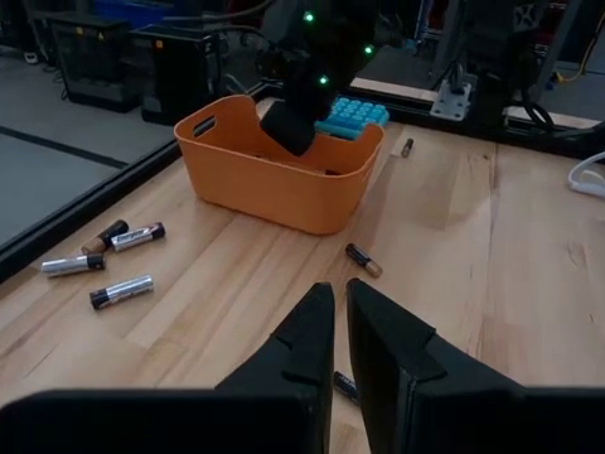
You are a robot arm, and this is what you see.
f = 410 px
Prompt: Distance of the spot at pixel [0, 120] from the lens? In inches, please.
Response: 99.0 inches

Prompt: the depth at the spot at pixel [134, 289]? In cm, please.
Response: 33.7 centimetres

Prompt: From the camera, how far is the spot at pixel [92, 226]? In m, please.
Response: 0.412 metres

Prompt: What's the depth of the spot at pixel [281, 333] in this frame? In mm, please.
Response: 75 millimetres

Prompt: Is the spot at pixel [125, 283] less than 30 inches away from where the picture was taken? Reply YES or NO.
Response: YES

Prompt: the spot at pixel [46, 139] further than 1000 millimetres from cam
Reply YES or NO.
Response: YES

